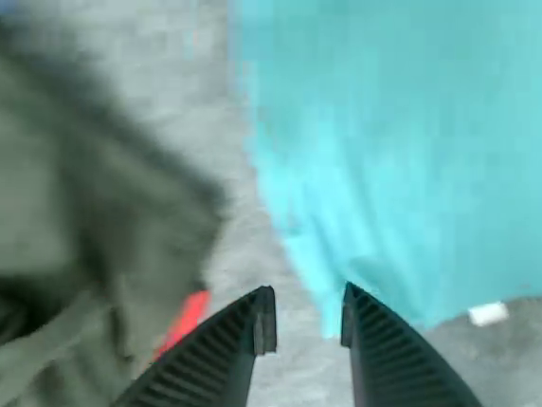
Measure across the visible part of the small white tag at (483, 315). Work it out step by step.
Real size ≈ 1.8 cm
Opposite edges: (470, 319), (507, 309)
Size in pixels = sqrt((507 - 470)^2 + (319 - 309)^2) = 38 px
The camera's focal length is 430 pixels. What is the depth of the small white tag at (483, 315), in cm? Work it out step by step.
Distance = focal length * real size / size in pixels = 430 * 1.8 / 38 = 20.4 cm
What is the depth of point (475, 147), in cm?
15.9
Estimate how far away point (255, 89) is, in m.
0.14
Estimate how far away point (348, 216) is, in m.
0.17
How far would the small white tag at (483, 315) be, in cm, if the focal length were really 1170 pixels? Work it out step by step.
Distance = focal length * real size / size in pixels = 1170 * 1.8 / 38 = 55.4 cm
